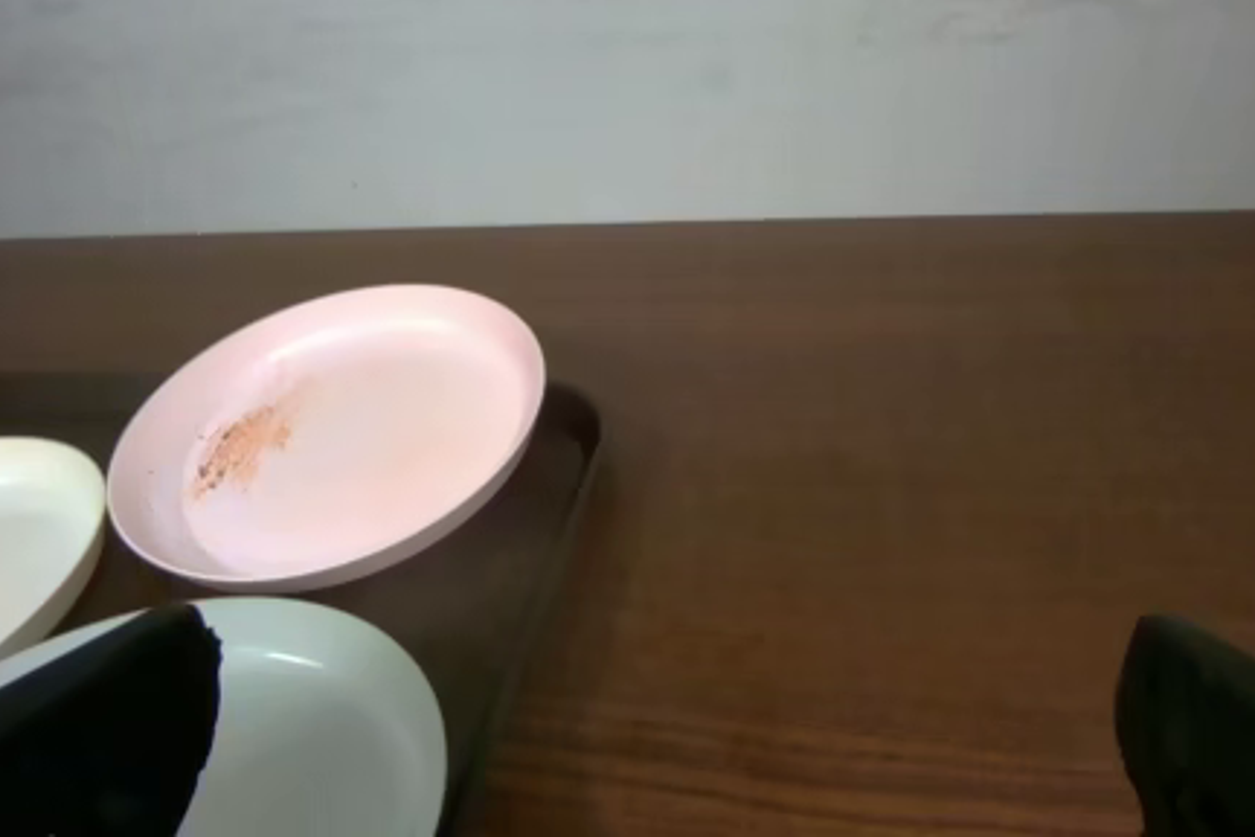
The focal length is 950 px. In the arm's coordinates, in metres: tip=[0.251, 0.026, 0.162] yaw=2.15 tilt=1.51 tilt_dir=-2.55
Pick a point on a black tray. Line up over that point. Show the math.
Black tray: at (460, 600)
Where the gripper would land: below the image
Gap right in the image ~ -0.093 m
Gap up in the image ~ 0.188 m
Image right, in the arm's axes = (cos(yaw), sin(yaw)) = (cos(2.15), sin(2.15)) = (-0.547, 0.837)
Image up, in the arm's axes = (-sin(yaw), cos(yaw)) = (-0.837, -0.547)
Move = gap right * image right + gap up * image up = -0.093 * (-0.547, 0.837) + 0.188 * (-0.837, -0.547) = (-0.106, -0.181) m
Goal = tip + move = (0.251, 0.026) + (-0.106, -0.181) = (0.145, -0.155) m
Length of the move = sqrt((-0.106)**2 + (-0.181)**2) = 0.210 m
Lined up before moving (within 0.02 m)? 0.210 >= 0.02, so no
